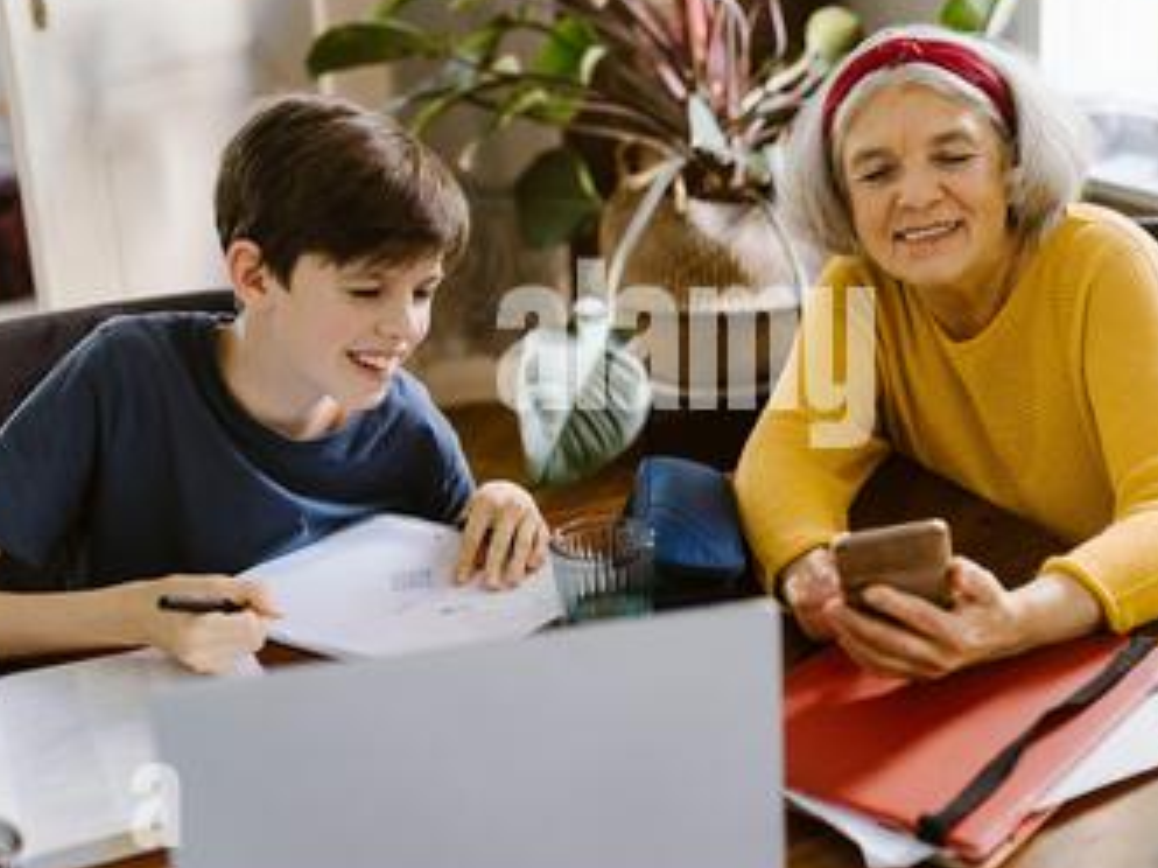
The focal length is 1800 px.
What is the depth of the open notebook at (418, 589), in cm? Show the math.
Edges: (270, 603), (549, 562)
Real size: about 22.2 cm
Apparent size = sqrt((549 - 270)^2 + (603 - 562)^2) = 282 px
Distance = focal length * real size / apparent size = 1800 * 22.2 / 282 = 141.7 cm
